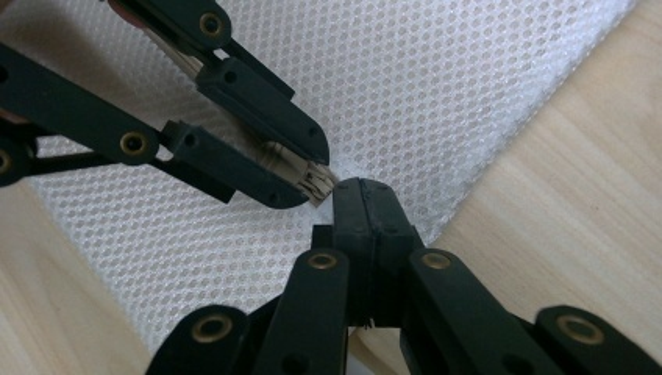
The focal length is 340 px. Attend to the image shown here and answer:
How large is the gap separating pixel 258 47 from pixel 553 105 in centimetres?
10.4

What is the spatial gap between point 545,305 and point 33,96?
0.443 ft

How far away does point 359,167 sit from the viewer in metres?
0.109

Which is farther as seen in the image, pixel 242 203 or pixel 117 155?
pixel 242 203

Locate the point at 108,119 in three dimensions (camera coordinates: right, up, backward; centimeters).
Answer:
(-4.3, 1.3, -6.6)

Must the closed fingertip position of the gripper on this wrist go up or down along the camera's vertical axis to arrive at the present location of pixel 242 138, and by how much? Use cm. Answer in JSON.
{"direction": "up", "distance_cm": 2.6}

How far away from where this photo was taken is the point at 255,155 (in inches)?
4.69

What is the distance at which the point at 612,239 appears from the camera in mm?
102

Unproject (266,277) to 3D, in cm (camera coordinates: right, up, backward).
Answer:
(-2.0, -2.8, -10.6)

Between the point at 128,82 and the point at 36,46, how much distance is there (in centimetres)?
4.8

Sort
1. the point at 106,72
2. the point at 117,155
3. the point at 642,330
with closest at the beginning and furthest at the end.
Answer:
the point at 117,155 < the point at 642,330 < the point at 106,72

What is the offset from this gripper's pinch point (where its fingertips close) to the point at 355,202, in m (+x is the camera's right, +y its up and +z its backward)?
(-0.003, 0.005, 0.030)

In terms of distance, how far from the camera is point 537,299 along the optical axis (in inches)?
4.02

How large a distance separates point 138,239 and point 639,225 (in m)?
0.164

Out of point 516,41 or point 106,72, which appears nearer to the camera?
point 516,41

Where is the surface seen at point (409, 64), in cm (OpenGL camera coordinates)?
(2.8, 4.3, -11.7)

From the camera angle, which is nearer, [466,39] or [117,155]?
[117,155]

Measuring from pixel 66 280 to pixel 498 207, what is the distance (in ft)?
0.504

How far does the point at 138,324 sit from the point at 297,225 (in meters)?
0.066

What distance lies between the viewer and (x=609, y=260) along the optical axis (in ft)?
0.333

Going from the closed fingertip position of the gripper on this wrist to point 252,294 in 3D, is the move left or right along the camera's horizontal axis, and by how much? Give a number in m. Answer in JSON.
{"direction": "left", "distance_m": 0.033}

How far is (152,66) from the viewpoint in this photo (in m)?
0.131

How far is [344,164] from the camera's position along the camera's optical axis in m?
0.111

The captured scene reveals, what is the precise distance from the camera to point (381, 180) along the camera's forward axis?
105 mm

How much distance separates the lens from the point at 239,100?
3.36 inches

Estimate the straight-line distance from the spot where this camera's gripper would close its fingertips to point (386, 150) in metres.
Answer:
0.023

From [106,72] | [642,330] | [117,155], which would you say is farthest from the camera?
[106,72]
